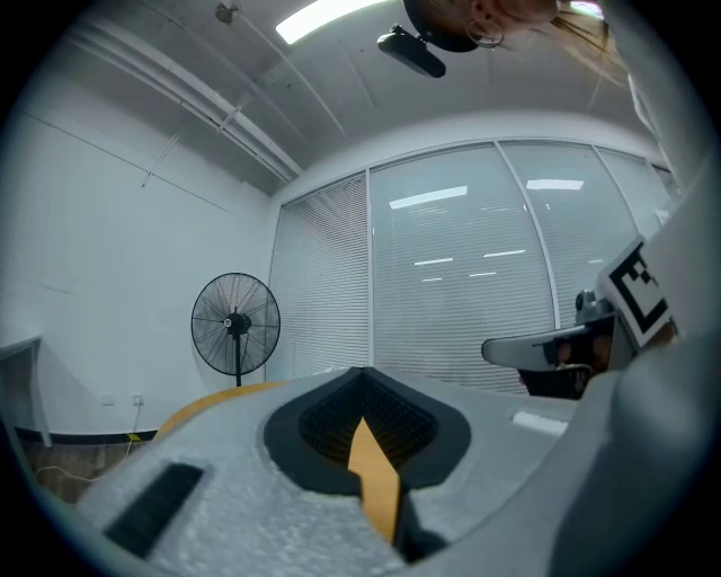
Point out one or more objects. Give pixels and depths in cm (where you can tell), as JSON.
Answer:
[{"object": "table", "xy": [214, 396]}, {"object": "pedestal fan", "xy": [234, 323], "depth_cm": 110.6}]

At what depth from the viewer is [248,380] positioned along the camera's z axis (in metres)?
1.313

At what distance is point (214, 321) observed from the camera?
1015 millimetres

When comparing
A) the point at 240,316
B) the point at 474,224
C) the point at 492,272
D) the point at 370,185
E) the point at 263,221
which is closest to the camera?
the point at 492,272

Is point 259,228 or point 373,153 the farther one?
point 259,228

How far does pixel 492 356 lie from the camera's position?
0.405 feet

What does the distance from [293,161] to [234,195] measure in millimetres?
762

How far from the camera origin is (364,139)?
4.966ft

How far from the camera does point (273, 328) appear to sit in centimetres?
123.5

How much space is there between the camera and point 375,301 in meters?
1.101

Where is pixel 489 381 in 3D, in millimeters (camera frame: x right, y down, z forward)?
(699, 526, 722)

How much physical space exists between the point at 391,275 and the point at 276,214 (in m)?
1.583

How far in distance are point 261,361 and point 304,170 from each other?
2.095 meters

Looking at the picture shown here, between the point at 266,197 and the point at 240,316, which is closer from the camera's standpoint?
the point at 240,316

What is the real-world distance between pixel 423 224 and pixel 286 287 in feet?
4.059

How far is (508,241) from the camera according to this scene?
0.824 metres

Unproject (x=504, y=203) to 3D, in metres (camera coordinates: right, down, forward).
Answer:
(0.947, -0.542, 0.865)

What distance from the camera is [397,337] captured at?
99.4 centimetres
